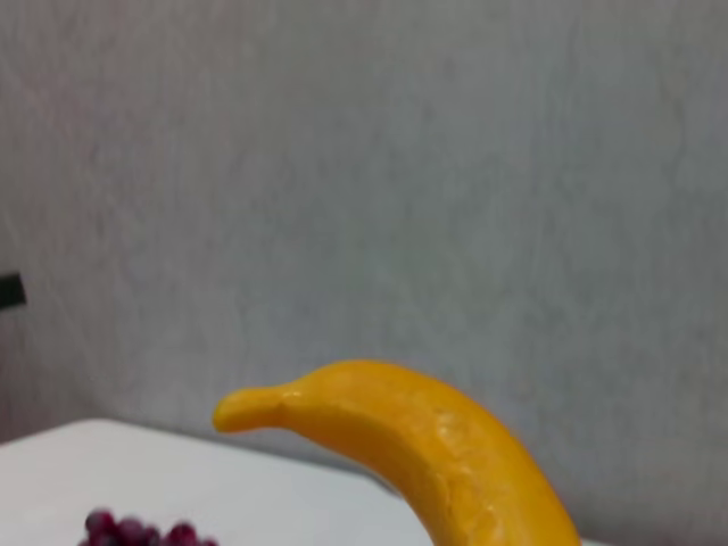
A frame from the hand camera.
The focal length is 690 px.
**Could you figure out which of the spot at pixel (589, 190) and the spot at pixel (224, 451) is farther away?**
the spot at pixel (224, 451)

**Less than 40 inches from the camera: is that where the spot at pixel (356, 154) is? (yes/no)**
yes

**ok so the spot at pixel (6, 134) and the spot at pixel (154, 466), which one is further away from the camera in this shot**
the spot at pixel (6, 134)

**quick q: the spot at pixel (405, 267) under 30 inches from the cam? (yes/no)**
yes

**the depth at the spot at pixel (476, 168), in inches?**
23.4 inches

